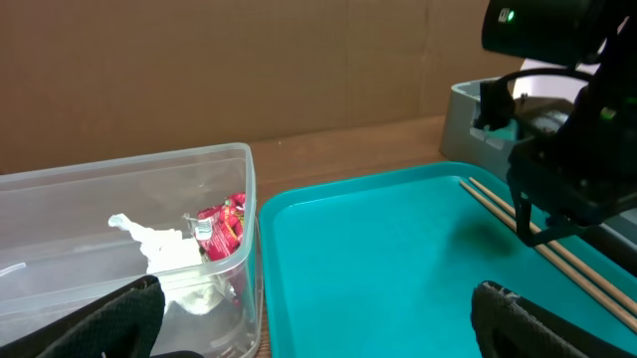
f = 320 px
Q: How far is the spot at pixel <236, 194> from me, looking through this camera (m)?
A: 0.353m
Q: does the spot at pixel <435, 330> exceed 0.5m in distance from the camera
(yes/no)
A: no
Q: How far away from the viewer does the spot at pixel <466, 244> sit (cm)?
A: 33.2cm
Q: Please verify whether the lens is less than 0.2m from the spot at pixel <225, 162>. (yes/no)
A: no
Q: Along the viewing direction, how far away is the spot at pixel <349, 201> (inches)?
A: 16.2in
